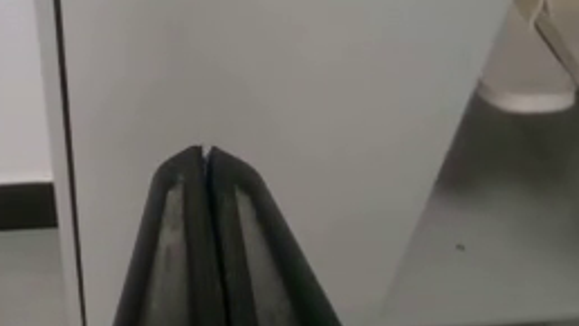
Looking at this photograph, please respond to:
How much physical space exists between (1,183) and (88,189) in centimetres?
30.2

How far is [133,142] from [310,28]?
10.1 centimetres

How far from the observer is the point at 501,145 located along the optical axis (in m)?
0.690

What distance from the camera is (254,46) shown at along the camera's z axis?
0.341 meters

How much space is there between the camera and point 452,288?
1.927ft

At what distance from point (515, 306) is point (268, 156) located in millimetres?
289

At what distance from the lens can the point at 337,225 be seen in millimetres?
446

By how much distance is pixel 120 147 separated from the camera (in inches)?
14.18

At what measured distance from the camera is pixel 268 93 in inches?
14.26

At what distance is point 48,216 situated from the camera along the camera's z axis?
26.32 inches

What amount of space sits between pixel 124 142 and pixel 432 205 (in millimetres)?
340

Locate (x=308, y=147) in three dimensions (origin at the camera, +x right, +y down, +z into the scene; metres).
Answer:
(0.008, -0.008, 0.395)

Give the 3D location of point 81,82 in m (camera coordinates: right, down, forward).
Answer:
(-0.096, -0.037, 0.328)

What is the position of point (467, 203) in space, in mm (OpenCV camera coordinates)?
(142, 34, 642)

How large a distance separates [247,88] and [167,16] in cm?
5.8

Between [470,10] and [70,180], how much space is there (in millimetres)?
209

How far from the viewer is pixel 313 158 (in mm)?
401

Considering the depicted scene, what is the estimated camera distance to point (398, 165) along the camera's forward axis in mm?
423
